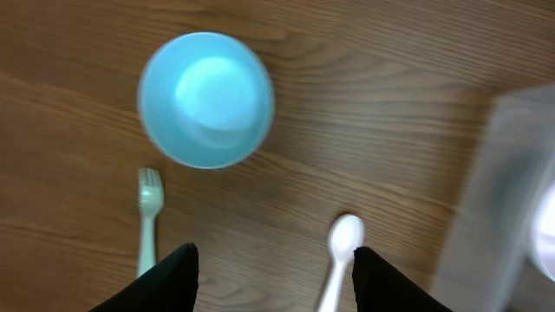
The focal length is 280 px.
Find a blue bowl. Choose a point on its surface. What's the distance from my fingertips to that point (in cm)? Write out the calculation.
Where the fingertips would meet: pixel (275, 256), depth ≈ 9.5 cm
Blue bowl: pixel (205, 95), depth ≈ 29.5 cm
Ahead = object depth − fingertip depth = 29.5 − 9.5 = 20.0 cm
Right of the fingertips ≈ -7.6 cm
Down from the fingertips ≈ -9.8 cm
Straight-line distance = √(ahead² + right² + down²) = √(20.0² + (-7.6)² + (-9.8)²) = 23.5 cm
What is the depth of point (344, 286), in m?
0.316
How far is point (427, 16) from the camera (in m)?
0.271
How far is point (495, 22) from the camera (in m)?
0.267
